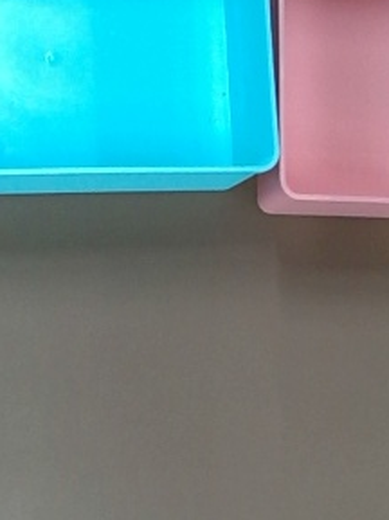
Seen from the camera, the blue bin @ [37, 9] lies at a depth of 61.6 cm.
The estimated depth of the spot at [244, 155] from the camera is 60.1 cm.
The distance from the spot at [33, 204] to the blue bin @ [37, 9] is 16.1 cm.
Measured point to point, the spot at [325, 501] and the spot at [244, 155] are 31.0 cm apart.
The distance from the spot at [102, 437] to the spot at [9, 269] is 16.0 cm.
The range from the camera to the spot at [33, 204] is 59.2 cm.
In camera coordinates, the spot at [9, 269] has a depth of 58.2 cm.
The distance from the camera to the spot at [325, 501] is 60.0 cm.
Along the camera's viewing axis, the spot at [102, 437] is 57.5 cm out.
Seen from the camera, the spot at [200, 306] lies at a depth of 60.4 cm.
